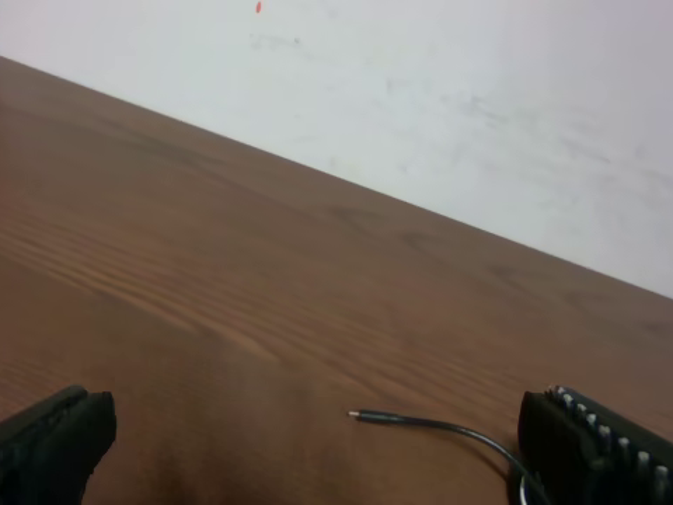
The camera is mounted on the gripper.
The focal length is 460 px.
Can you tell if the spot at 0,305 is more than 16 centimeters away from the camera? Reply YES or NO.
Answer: YES
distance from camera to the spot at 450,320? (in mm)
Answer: 428 millimeters
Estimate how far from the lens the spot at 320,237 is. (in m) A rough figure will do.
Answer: 0.47 meters
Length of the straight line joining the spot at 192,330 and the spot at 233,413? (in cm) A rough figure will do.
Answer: 7 centimeters
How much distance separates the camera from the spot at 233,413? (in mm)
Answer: 274 millimeters
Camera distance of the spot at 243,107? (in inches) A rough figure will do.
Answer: 23 inches
